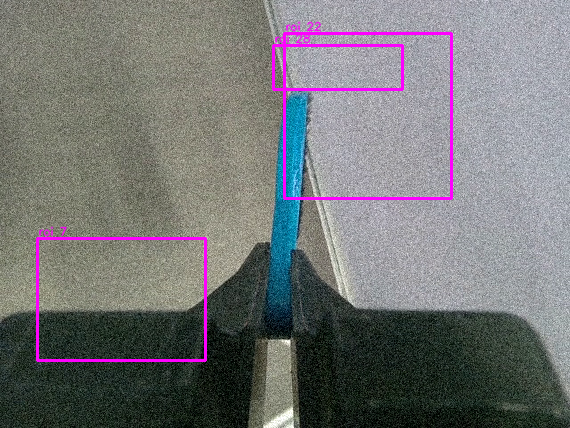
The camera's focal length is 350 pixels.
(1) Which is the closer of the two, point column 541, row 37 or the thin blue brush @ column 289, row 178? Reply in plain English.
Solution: The thin blue brush @ column 289, row 178 is in front.
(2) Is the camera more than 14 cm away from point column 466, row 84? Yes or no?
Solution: yes
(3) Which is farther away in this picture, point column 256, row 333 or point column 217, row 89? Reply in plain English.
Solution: Point column 217, row 89 lies farther out.
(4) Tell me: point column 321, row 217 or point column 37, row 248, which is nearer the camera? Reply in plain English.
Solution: Point column 37, row 248 is in front.
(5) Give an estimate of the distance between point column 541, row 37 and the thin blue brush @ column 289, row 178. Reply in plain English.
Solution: Looks like 27.8 cm.
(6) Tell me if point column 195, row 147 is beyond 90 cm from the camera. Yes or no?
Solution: no
